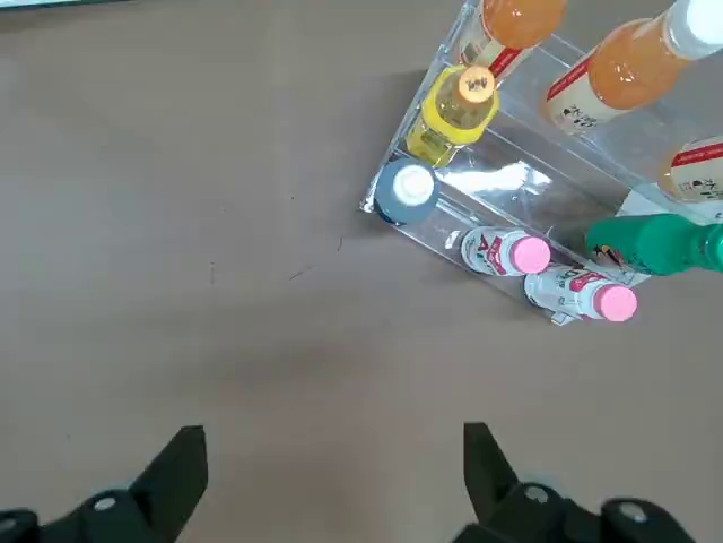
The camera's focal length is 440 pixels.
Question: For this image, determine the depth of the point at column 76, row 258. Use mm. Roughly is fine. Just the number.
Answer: 654

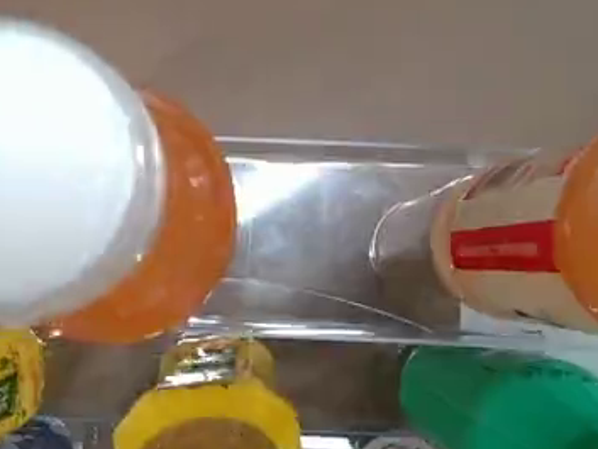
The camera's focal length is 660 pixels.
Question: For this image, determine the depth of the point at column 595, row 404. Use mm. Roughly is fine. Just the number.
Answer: 241

